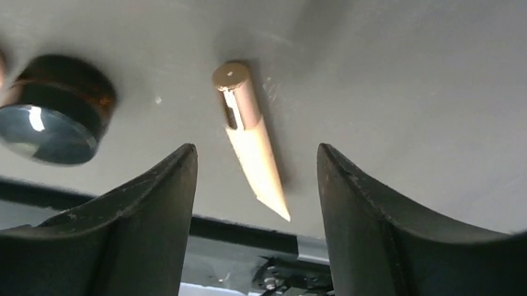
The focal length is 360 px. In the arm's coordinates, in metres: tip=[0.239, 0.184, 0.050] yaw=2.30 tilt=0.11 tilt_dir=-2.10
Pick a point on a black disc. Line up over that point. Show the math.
Black disc: pixel (55, 119)
Spot straight below the gripper: (259, 109)
Gap right in the image ≈ -0.085 m
Gap up in the image ≈ 0.007 m (measured in the arm's xy plane; from this camera angle, the point appears below the landing spot)
Image right, in the arm's axes = (cos(yaw), sin(yaw)) = (cos(2.30), sin(2.30)) = (-0.666, 0.746)
Image up, in the arm's axes = (-sin(yaw), cos(yaw)) = (-0.746, -0.666)
Move = gap right × image right + gap up × image up = -0.085 × (-0.666, 0.746) + 0.007 × (-0.746, -0.666) = (0.051, -0.068) m
Target = tip + move = (0.239, 0.184) + (0.051, -0.068) = (0.290, 0.116) m
Distance to move = √(0.051² + (-0.068)²) = 0.085 m
Lined up already (within 0.02 m)? 0.085 ≥ 0.02, so no
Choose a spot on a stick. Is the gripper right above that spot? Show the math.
Stick: pixel (249, 139)
Spot straight below the gripper: (259, 109)
Gap right in the image ≈ -0.005 m
Gap up in the image ≈ -0.017 m
Image right, in the arm's axes = (cos(yaw), sin(yaw)) = (cos(2.30), sin(2.30)) = (-0.666, 0.746)
Image up, in the arm's axes = (-sin(yaw), cos(yaw)) = (-0.746, -0.666)
Move = gap right × image right + gap up × image up = -0.005 × (-0.666, 0.746) + (-0.017) × (-0.746, -0.666) = (0.016, 0.008) m
Target = tip + move = (0.239, 0.184) + (0.016, 0.008) = (0.255, 0.192) m
Distance to move = √(0.016² + 0.008²) = 0.018 m
Lined up (within 0.02 m)? 0.018 < 0.02, so yes
